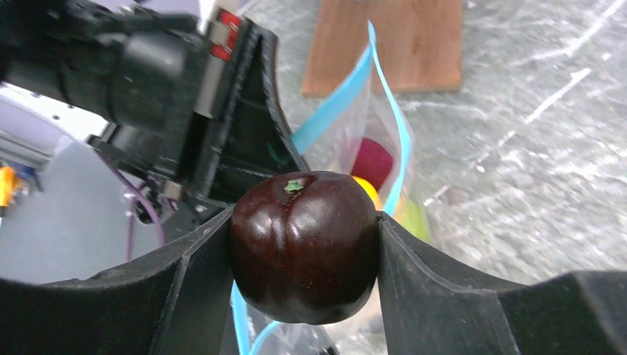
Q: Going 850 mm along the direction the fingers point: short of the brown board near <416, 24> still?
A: nope
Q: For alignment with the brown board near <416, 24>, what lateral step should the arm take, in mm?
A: right 145
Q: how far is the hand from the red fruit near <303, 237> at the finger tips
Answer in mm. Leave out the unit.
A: 40
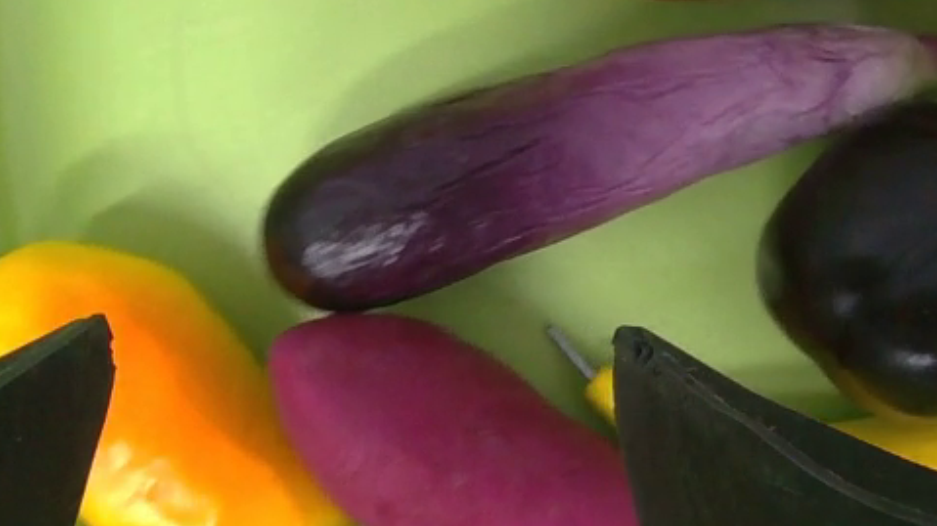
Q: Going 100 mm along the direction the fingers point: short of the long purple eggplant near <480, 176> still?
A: nope
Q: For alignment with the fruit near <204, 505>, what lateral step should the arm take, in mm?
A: left 40
